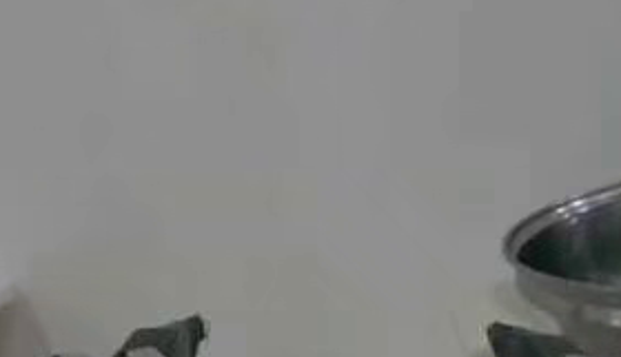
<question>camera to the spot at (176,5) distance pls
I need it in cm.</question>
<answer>71.1 centimeters</answer>
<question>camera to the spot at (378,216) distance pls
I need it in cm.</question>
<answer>71.2 centimeters</answer>
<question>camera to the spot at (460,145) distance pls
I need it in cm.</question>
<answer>69.0 centimeters</answer>
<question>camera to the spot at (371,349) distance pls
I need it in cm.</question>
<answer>73.3 centimeters</answer>
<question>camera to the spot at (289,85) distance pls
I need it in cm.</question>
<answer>70.6 centimeters</answer>
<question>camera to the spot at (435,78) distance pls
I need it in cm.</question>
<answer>68.4 centimeters</answer>
